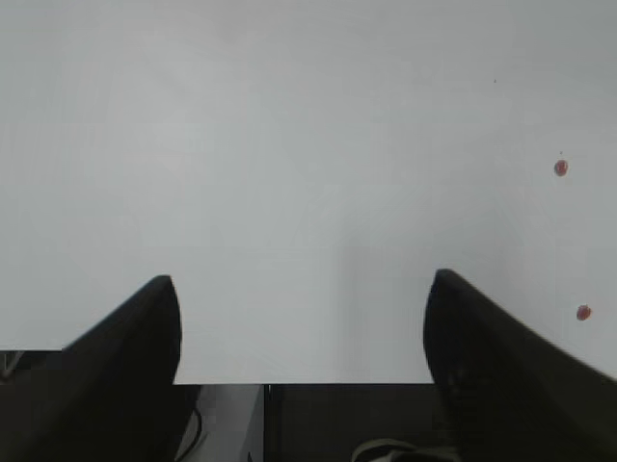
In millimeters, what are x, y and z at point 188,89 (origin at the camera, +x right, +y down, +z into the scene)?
(-81, -82, 314)

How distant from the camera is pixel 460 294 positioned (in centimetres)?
10.5

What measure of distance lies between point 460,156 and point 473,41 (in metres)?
0.075

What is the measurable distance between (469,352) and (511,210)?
0.255 meters

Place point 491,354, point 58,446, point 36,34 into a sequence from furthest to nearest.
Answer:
point 36,34 → point 491,354 → point 58,446

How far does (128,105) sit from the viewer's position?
314 millimetres

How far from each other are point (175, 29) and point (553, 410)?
0.309 metres

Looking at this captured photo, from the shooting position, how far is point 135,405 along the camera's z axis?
9.1 centimetres

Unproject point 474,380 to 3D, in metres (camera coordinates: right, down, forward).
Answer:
(0.033, 0.033, 0.095)

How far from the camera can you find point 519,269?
1.083 feet

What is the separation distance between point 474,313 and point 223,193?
0.245 metres

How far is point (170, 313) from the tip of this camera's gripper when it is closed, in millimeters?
33

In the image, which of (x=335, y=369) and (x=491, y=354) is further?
(x=335, y=369)

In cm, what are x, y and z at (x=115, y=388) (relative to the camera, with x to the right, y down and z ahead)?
(-3.3, 3.0, 8.1)

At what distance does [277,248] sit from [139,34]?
167 millimetres

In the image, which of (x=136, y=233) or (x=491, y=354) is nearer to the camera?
(x=491, y=354)

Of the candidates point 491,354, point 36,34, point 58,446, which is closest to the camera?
point 58,446

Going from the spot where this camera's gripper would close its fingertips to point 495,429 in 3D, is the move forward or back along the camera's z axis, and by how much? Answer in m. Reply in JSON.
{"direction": "back", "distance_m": 0.035}

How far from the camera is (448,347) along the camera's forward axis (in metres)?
0.107

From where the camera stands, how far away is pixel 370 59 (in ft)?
1.032

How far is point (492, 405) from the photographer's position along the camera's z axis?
88 millimetres

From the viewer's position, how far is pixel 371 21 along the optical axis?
1.024ft

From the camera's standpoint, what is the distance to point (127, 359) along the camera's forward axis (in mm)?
86

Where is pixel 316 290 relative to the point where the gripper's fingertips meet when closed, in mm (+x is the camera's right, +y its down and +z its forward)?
(5, 28, 208)

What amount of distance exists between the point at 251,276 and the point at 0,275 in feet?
0.553

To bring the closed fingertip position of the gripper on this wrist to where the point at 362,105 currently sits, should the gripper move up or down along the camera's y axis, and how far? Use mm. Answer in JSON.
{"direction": "up", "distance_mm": 98}
